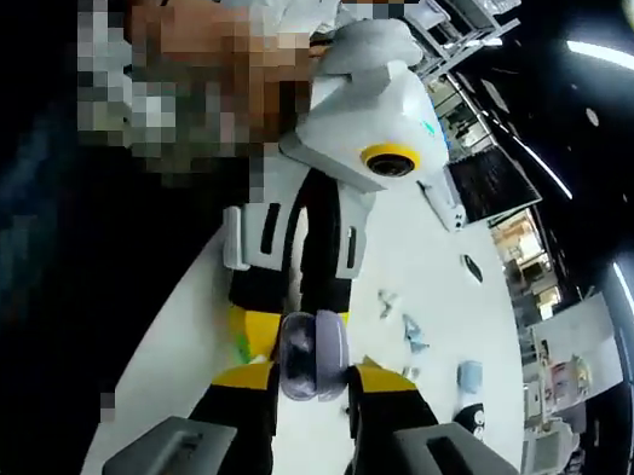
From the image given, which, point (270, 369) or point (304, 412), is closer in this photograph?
point (270, 369)

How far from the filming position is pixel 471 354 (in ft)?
1.171

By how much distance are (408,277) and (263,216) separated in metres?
0.242

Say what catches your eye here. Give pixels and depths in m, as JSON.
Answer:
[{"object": "case", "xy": [310, 355], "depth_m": 0.119}]

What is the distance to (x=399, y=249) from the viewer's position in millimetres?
329

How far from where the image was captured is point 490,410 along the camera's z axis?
336 mm

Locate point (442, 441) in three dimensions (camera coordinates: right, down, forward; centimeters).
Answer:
(3.3, 5.3, 4.5)

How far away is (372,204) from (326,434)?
0.549 feet

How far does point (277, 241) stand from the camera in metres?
0.130

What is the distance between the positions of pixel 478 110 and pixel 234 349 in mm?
6480

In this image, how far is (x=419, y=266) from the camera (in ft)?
1.149

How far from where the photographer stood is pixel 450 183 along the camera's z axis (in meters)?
0.729

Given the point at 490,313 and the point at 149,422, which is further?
the point at 490,313

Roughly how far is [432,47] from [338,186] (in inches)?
85.35

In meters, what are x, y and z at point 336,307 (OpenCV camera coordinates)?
(0.012, 0.043, 0.154)

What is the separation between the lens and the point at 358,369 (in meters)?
0.102

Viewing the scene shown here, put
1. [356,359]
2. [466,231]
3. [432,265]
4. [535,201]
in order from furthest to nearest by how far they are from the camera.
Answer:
[466,231] > [535,201] > [432,265] > [356,359]

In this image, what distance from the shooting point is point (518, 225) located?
4.323m
